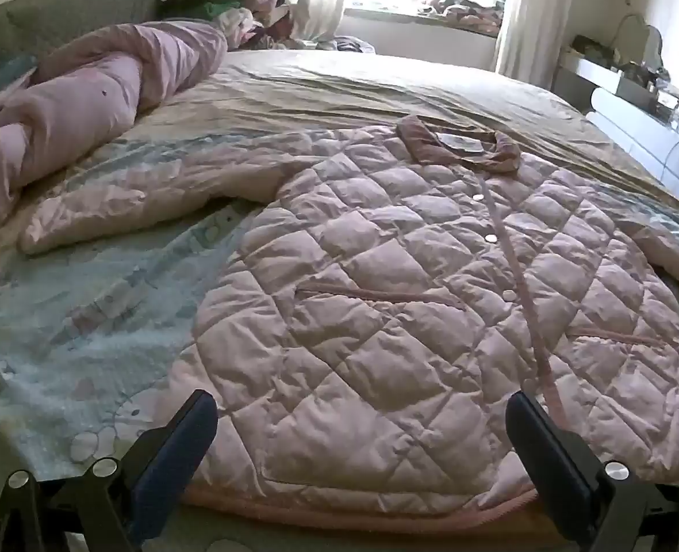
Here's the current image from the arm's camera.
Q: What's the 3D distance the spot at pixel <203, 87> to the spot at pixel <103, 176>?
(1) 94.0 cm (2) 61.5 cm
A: 2
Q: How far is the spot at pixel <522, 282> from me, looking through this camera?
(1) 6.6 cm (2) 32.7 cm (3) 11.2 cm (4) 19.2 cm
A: 2
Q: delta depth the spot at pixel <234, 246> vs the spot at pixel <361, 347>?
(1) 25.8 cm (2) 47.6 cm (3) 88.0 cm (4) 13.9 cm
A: 4
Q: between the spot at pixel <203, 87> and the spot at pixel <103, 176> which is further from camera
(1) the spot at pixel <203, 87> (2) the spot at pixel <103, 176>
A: 1
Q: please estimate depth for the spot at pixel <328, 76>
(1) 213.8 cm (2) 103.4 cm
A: 2
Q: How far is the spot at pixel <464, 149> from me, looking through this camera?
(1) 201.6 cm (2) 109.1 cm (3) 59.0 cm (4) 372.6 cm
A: 3
